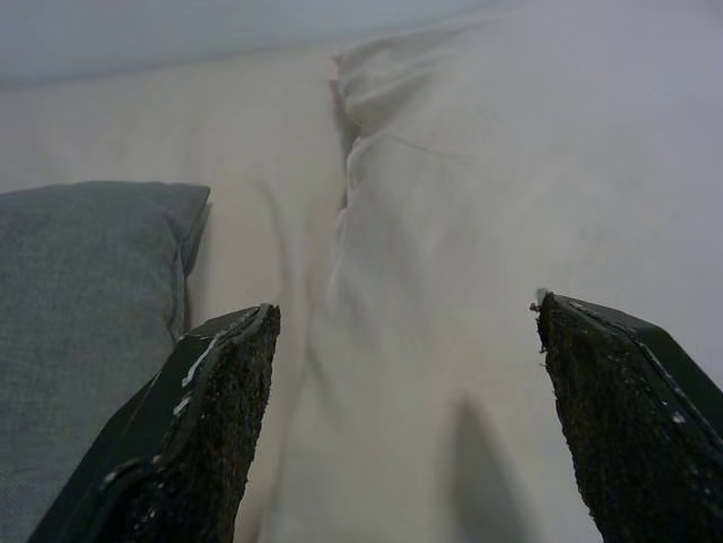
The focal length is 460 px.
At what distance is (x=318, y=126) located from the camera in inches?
21.98

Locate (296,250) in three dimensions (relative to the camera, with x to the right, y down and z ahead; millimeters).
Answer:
(-61, -18, 402)

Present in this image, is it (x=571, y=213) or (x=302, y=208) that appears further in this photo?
(x=302, y=208)

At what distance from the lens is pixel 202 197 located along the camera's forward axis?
41.3cm

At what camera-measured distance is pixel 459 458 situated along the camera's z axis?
14.9 cm

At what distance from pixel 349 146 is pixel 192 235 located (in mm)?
216

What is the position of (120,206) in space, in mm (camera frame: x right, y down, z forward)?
(-175, -46, 325)

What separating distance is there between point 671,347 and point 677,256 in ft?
0.370

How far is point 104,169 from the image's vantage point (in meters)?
0.518

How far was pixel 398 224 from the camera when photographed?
23.3 centimetres

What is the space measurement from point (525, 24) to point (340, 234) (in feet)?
0.641

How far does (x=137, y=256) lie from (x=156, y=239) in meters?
0.029

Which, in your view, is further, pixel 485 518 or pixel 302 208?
pixel 302 208

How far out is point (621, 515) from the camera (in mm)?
74

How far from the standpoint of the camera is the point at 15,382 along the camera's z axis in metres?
0.207

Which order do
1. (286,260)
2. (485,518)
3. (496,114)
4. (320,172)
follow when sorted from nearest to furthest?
(485,518) < (496,114) < (286,260) < (320,172)

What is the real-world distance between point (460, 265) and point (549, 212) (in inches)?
1.69

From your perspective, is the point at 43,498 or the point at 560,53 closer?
the point at 43,498

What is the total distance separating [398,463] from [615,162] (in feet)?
0.510

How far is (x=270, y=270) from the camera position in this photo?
1.262 feet

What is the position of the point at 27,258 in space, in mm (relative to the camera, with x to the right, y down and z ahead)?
(-194, -8, 261)

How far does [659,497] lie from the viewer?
0.065 metres

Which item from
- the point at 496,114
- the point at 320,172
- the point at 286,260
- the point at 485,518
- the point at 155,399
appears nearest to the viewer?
the point at 155,399
